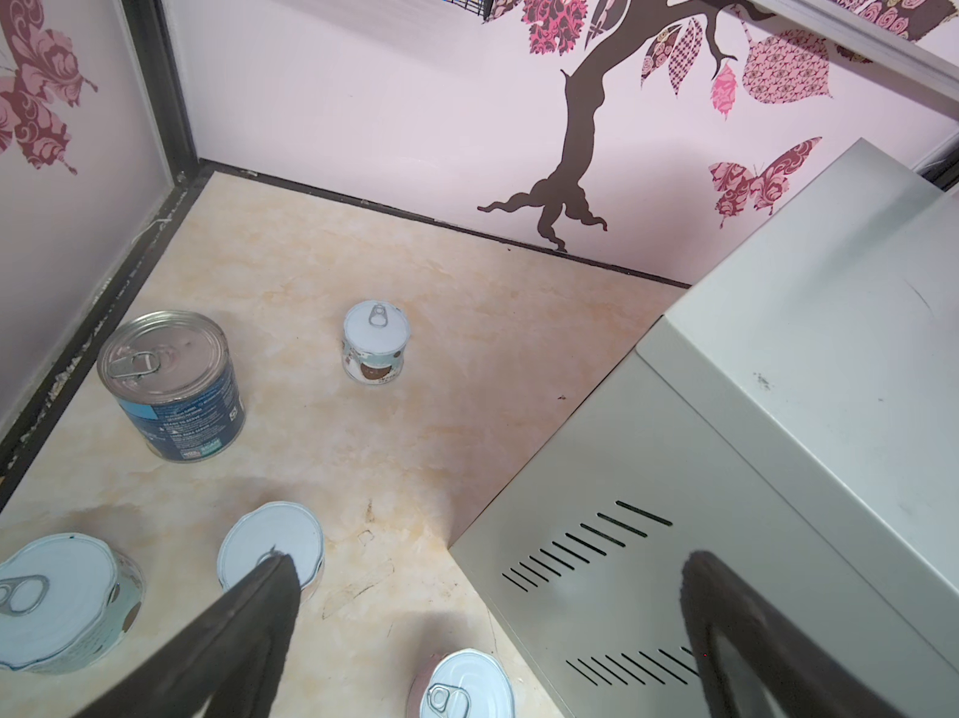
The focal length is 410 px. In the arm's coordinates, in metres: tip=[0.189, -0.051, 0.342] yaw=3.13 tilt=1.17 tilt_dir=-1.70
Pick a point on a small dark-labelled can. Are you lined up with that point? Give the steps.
Small dark-labelled can: at (165, 360)
Going straight down, the gripper lands at: (372, 672)
Gap right in the image: about -0.202 m
Gap up in the image: about 0.183 m
Image right, in the arm's axes = (cos(yaw), sin(yaw)) = (cos(3.13), sin(3.13)) = (-1.000, 0.012)
Image up, in the arm's axes = (-sin(yaw), cos(yaw)) = (-0.012, -1.000)
Move = gap right * image right + gap up * image up = -0.202 * (-1.000, 0.012) + 0.183 * (-0.012, -1.000) = (0.200, -0.185) m
Goal = tip + move = (0.189, -0.051) + (0.200, -0.185) = (0.389, -0.236) m
Length of the move = sqrt(0.200^2 + (-0.185)^2) = 0.272 m
Lined up (within 0.02 m)? 0.272 >= 0.02, so no
